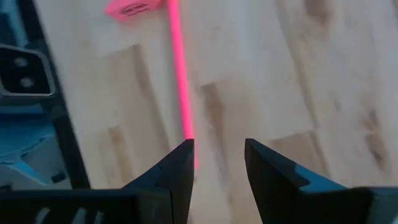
Would a move to the left bring the gripper in line with the pink eraser at (132, 9)? True or false? True.
I want to know how far the pink eraser at (132, 9) is from the camera. A rough figure will do. 18 cm.
